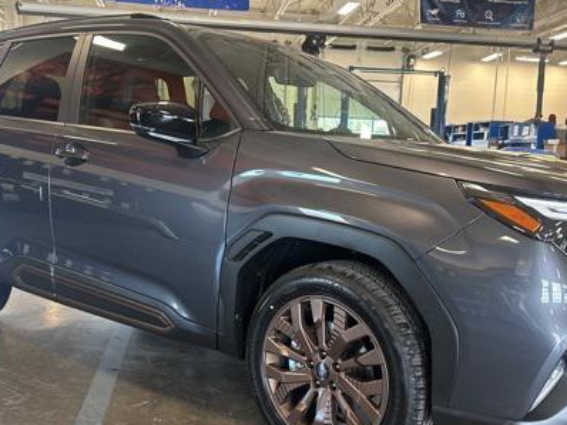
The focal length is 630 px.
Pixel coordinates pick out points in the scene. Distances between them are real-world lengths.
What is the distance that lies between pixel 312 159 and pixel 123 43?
1289mm

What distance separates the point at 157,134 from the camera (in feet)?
8.29

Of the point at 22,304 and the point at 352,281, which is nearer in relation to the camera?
the point at 352,281

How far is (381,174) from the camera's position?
2115 mm

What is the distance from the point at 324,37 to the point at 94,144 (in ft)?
37.8

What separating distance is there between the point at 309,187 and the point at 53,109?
64.3 inches

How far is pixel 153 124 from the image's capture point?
2.45 m

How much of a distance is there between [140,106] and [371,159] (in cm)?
90

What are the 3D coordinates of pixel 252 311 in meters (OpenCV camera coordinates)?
(-0.12, 0.40, 2.54)

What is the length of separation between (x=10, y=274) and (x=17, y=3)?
13.1m

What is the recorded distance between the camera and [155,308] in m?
2.68

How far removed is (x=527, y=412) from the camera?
1.83m

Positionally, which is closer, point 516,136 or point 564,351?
point 564,351

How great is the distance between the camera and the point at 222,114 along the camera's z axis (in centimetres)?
258

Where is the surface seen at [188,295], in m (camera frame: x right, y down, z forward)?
(-0.39, 0.34, 2.57)

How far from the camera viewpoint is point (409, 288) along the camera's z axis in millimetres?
1995

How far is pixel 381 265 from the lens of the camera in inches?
85.8

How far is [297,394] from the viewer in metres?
2.36

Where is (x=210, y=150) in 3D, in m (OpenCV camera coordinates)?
(-0.29, -0.24, 2.51)

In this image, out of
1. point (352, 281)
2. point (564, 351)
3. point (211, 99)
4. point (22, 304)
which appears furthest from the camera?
point (22, 304)

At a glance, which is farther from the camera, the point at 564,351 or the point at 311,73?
the point at 311,73

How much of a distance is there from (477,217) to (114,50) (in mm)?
1959

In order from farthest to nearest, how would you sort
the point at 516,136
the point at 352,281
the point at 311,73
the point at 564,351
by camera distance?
1. the point at 516,136
2. the point at 311,73
3. the point at 352,281
4. the point at 564,351
